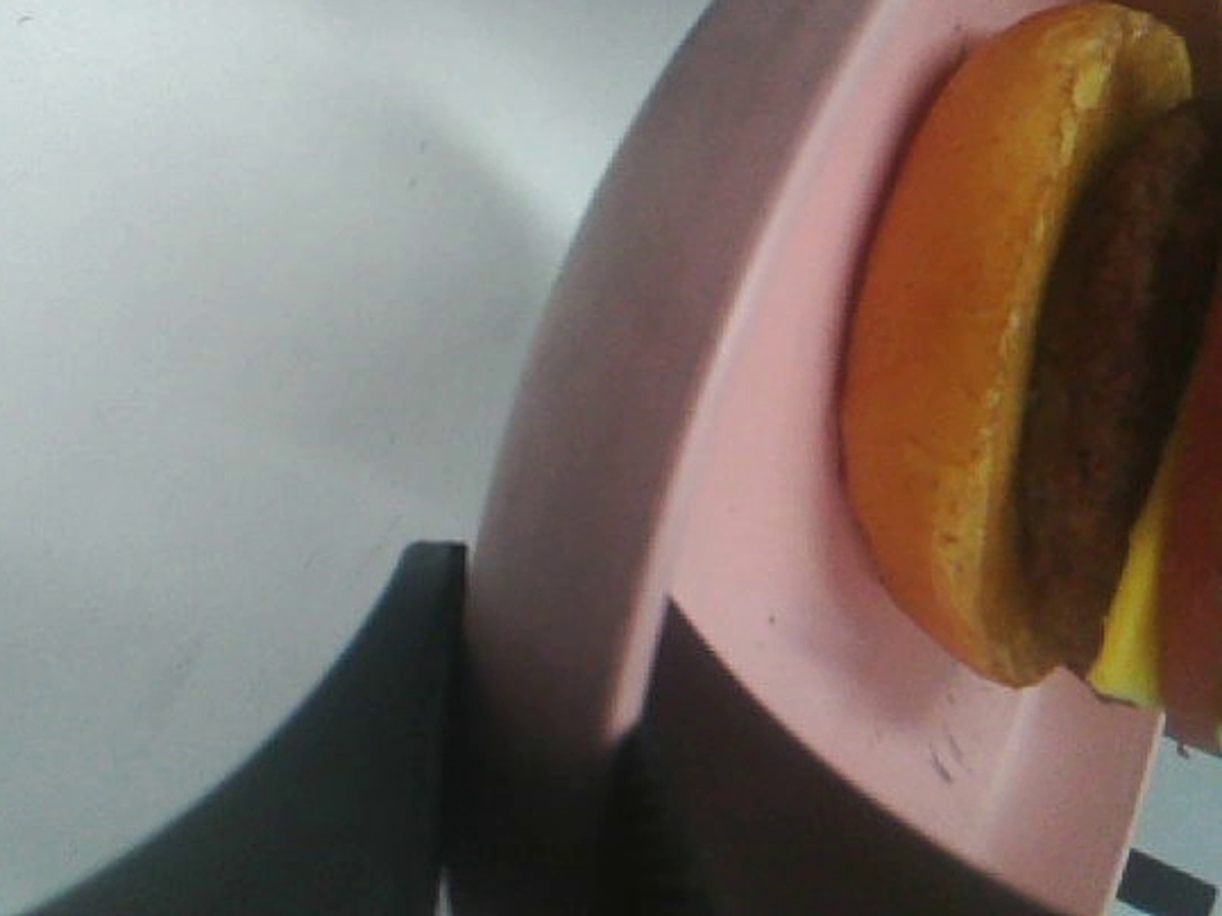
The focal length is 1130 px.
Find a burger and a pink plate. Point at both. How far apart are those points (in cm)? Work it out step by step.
Burger: pixel (1041, 416), depth ≈ 14.5 cm
Pink plate: pixel (667, 463), depth ≈ 7.7 cm
Difference in the image plane ≈ 5.7 cm
Depth difference = 14.5 − 7.7 = 6.8 cm
Straight-line distance = √(difference in the image plane² + depth difference²) = √(5.7² + 6.8²) = 8.9 cm
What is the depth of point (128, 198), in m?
0.25
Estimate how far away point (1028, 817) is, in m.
0.19
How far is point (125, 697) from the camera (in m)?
0.27
